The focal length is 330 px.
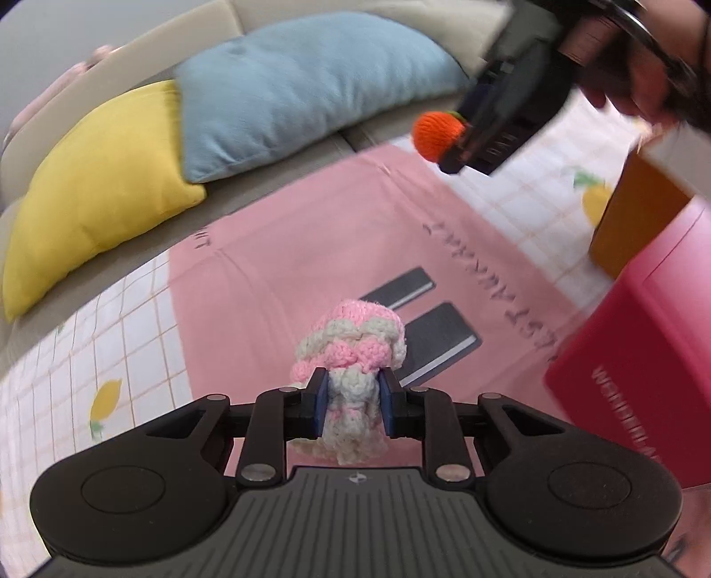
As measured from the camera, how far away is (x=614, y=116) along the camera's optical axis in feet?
1.19

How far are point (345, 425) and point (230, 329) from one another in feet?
0.53

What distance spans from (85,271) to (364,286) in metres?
0.40

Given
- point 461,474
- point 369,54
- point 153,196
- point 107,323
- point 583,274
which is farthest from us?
point 369,54

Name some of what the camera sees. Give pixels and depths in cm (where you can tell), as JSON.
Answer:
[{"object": "blue cushion", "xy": [302, 94], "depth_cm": 33.9}, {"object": "chequered lemon-print cloth", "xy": [89, 378], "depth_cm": 25.3}, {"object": "pink-and-white crocheted toy", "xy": [351, 338], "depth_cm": 15.0}, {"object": "red box", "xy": [645, 378]}, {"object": "orange ball", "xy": [438, 134]}, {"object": "yellow cushion", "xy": [98, 187], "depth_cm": 30.5}]

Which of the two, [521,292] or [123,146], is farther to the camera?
[123,146]

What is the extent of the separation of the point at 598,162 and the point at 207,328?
47.0cm

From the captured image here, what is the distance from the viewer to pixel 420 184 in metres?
0.31

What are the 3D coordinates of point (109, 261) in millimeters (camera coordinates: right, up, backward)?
(-333, 47, -351)

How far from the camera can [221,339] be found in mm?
253

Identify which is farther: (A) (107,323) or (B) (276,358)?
(A) (107,323)

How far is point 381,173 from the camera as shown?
332 millimetres

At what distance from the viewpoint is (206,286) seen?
11.33 inches

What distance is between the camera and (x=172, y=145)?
339mm

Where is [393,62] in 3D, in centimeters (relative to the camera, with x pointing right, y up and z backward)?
(4.7, 31.1, -35.7)

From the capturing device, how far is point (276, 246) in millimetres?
299

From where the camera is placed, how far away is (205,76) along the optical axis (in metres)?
0.38

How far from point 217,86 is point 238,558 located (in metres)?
0.48
